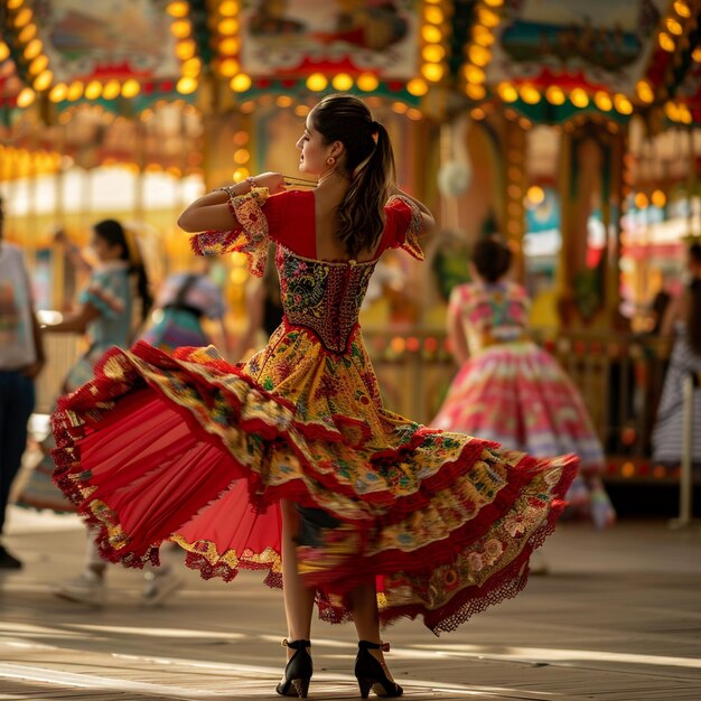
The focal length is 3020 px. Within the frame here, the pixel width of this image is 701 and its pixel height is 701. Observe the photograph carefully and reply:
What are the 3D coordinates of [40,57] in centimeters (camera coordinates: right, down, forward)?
(-250, -237, 2439)

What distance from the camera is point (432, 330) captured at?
76.6ft

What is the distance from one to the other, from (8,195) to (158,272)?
821 cm

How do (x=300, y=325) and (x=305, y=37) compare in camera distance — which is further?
(x=305, y=37)

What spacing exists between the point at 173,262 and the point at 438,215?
23.4 feet

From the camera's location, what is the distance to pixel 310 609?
9.14m

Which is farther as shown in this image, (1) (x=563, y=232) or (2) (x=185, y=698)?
(1) (x=563, y=232)

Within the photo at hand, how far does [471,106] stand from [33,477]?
28.9 ft

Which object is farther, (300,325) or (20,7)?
(20,7)

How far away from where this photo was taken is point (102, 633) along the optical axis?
470 inches

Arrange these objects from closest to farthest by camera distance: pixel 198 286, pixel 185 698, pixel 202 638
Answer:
pixel 185 698 → pixel 202 638 → pixel 198 286

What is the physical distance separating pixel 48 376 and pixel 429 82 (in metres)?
8.37

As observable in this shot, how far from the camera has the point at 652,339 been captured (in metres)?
24.6

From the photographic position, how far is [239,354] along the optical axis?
18.3m

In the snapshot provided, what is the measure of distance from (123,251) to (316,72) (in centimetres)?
751

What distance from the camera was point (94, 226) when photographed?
15.7 meters

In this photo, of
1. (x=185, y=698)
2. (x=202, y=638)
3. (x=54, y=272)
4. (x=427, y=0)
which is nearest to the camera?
(x=185, y=698)

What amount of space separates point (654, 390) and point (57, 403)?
15857 millimetres

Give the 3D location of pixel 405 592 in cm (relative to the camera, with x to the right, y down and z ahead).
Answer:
(17, 75, 934)

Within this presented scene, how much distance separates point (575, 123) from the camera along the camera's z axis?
23938 mm

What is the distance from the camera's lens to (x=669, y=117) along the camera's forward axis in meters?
24.8

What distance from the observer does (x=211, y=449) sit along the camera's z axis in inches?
368

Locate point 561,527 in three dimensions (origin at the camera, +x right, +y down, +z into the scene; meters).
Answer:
(1.57, 1.32, 22.45)
